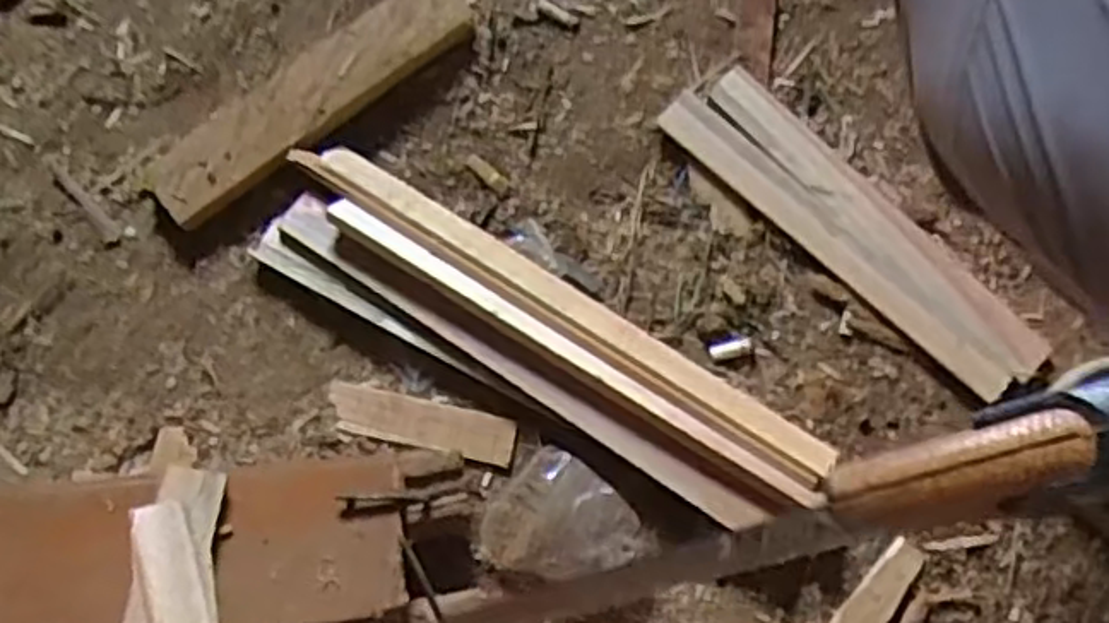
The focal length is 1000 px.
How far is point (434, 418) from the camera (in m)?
0.657
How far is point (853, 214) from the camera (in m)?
0.685
